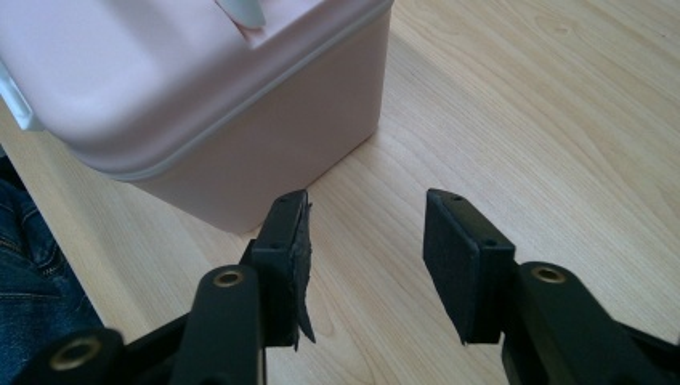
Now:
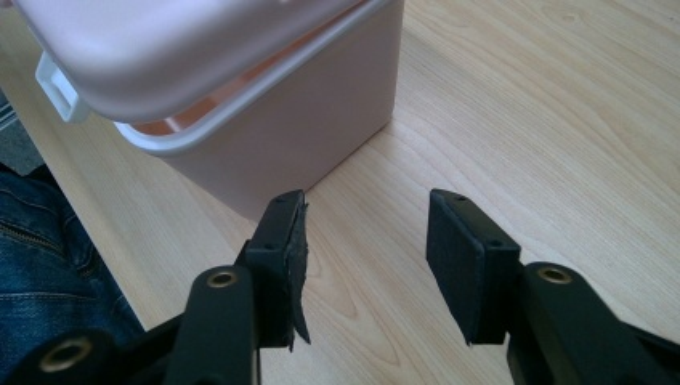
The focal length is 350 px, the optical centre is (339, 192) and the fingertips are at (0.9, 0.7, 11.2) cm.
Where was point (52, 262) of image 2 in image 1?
[7, 260]
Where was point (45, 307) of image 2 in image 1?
[1, 307]
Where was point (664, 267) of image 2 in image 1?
[642, 292]
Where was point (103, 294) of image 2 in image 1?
[69, 291]
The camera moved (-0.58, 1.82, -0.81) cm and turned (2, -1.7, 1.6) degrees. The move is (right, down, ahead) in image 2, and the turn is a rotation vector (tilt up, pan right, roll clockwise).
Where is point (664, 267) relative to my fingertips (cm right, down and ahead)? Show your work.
In image 1: (642, 292)
Lens distortion: small
Corrected for the turn = (642, 292) rotated by (-2, 1.7, -1.6) degrees = (667, 299)
Parallax in y = 299 - 267 = 32 px
Pixels from centre = 299 - 192 = 107 px
Depth = (focal length * move down - pixels from centre * move ahead) / parallax = (350 * 1.82 - 107 * (-0.81)) / 32 = (637 - (-86.67)) / 32 = 723.67 / 32 = 22.6 cm
Right of the camera ~ 21.2 cm
Down from the camera ~ 4.9 cm
From the fingertips = (right, down, depth) - fingertips = (21.2, 4.9, 22.6) - (0.9, 0.7, 11.2) = (20.3, 4.2, 11.4) cm
If I closed now, would that point be between the fingertips? no
